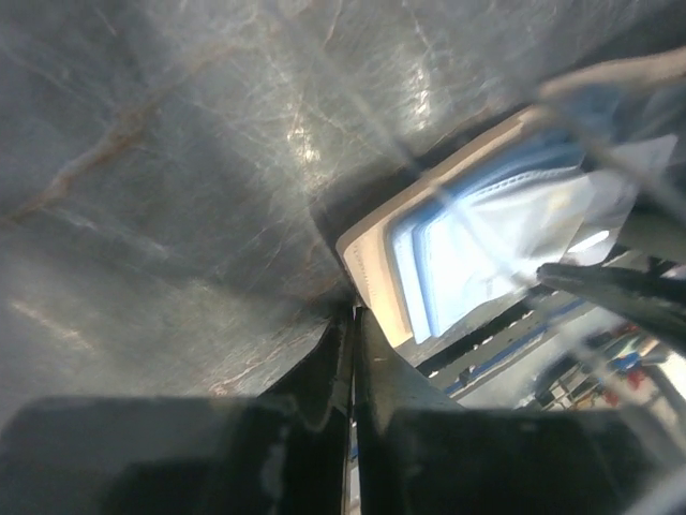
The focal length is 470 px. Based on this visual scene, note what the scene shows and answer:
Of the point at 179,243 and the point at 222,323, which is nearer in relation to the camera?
the point at 179,243

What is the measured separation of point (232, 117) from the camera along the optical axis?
0.073m

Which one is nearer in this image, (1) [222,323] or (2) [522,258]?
(1) [222,323]

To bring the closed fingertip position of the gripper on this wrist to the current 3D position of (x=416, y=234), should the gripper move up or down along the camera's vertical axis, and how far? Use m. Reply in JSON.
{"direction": "up", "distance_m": 0.025}

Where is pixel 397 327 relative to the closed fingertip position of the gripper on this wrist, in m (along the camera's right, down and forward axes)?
(0.015, 0.005, 0.007)

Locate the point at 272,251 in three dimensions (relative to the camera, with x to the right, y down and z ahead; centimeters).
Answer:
(-1.6, -0.1, 10.5)

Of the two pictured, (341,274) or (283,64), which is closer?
(283,64)

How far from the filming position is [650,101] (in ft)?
0.398

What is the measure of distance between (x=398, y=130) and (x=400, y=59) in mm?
16

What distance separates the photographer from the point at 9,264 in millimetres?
73

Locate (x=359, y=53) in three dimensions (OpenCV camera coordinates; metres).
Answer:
(0.003, -0.033, 0.076)

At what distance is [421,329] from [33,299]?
0.385ft

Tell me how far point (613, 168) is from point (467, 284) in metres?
0.053

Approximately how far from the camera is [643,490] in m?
0.029

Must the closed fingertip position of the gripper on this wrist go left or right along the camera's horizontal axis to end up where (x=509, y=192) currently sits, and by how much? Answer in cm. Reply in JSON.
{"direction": "right", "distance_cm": 3.8}

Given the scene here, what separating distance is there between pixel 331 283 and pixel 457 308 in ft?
0.177

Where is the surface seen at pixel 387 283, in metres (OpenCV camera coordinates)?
(0.012, 0.007, 0.129)

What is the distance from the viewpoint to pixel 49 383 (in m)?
0.100

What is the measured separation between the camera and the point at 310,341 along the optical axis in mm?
152

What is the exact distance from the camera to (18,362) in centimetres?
9.0

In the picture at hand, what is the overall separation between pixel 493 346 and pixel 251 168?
0.263 m

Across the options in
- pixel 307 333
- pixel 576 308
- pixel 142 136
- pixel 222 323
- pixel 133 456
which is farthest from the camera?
pixel 576 308

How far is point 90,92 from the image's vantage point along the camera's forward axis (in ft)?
0.196

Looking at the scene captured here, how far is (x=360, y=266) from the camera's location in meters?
0.119

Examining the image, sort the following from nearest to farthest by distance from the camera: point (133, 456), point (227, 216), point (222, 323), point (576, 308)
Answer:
point (133, 456) → point (227, 216) → point (222, 323) → point (576, 308)

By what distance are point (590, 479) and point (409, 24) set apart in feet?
0.232

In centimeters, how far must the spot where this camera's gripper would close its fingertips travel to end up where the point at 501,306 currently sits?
12.4
